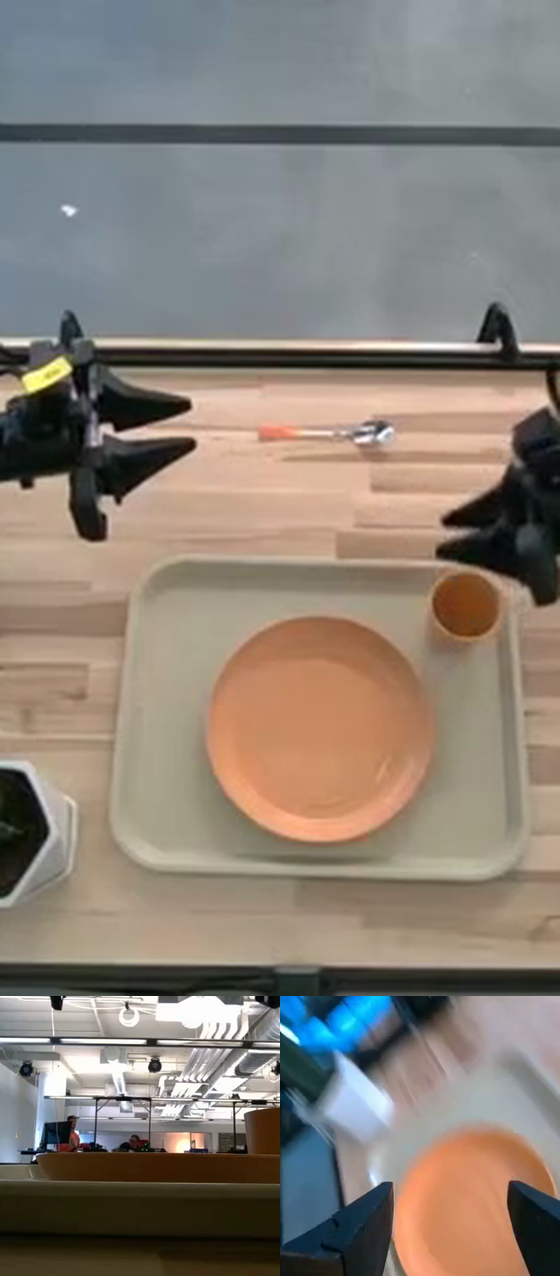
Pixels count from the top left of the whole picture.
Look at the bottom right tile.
How long is a straight line from the fingertips to the plate located at [469, 1214]?
Answer:
12.6 inches
